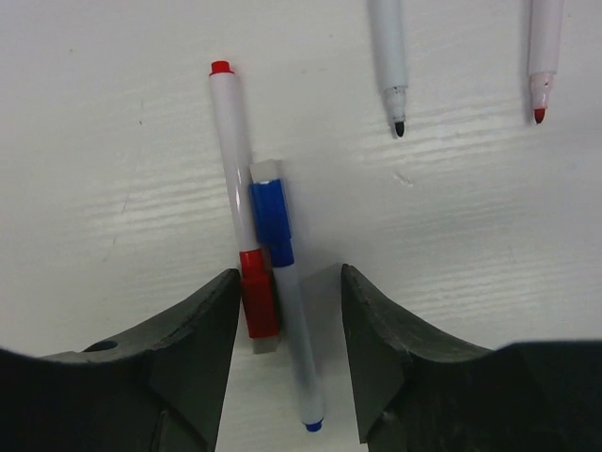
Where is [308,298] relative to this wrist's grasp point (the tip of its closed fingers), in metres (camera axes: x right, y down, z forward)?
(0.008, 0.010, 0.004)

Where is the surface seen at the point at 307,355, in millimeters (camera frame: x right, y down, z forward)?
(2, 52, 151)

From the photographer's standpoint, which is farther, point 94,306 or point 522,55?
point 94,306

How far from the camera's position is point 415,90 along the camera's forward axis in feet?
0.46

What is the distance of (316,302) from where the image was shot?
153 millimetres

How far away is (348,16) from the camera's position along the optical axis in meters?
0.14

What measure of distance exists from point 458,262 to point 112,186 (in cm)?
14.2

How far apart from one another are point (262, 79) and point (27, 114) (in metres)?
0.10

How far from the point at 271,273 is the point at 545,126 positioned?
0.390 ft

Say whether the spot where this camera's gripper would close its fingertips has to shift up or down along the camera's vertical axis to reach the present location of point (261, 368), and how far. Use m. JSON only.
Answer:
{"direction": "down", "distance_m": 0.040}

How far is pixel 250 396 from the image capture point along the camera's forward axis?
160 mm

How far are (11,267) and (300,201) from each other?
127 millimetres

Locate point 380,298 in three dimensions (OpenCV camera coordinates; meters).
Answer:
(0.022, 0.020, 0.106)

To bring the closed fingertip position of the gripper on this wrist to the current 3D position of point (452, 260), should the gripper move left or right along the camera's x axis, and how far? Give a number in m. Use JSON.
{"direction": "right", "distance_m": 0.065}

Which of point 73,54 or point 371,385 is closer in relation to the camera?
point 371,385

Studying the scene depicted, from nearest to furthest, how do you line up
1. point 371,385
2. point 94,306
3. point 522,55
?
point 371,385 < point 522,55 < point 94,306

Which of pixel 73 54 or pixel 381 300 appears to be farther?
pixel 73 54

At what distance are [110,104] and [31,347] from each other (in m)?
0.11

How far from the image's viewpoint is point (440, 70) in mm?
138

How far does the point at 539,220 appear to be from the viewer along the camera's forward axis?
5.68 inches

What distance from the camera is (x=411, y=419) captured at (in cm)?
6.1

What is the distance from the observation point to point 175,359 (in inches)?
2.96

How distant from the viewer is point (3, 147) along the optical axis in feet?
0.49

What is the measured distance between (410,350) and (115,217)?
0.13m

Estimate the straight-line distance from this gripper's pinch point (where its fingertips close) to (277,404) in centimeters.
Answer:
5.8

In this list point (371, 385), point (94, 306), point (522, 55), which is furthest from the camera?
point (94, 306)

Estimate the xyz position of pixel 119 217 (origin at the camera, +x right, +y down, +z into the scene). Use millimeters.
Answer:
(-75, -4, 151)
